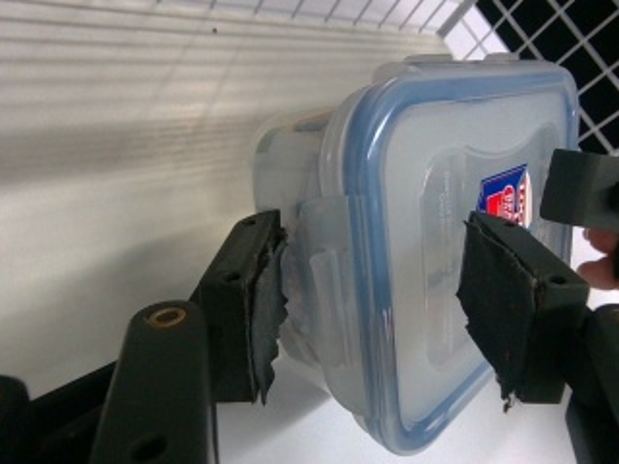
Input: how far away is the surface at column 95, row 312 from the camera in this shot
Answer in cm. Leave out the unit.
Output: 11.7
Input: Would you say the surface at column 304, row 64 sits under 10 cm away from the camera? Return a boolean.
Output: False
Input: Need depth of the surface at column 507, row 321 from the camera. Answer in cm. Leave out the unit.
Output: 7.7
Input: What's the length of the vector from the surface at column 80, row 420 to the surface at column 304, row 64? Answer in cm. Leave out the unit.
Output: 19.1
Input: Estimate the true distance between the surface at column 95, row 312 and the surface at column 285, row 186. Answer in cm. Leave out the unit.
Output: 6.3
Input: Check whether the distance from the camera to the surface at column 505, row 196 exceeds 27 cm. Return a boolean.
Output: False
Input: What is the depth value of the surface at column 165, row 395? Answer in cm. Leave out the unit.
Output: 5.3
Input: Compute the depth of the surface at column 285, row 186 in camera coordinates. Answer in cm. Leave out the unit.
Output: 10.5
